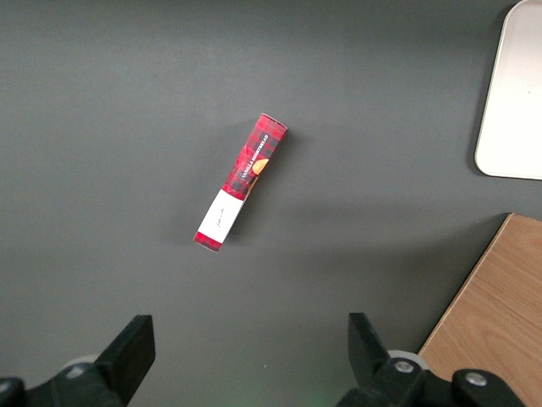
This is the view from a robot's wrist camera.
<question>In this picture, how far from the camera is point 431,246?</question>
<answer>I'd estimate 573 mm.</answer>
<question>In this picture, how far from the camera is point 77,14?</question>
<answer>I'd estimate 485 mm.</answer>
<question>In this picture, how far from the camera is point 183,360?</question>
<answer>I'd estimate 636 mm.</answer>
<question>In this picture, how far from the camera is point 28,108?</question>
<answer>I'd estimate 519 mm.</answer>
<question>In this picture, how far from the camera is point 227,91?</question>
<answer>I'd estimate 512 mm.</answer>
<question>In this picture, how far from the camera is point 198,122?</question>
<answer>I'd estimate 523 mm.</answer>
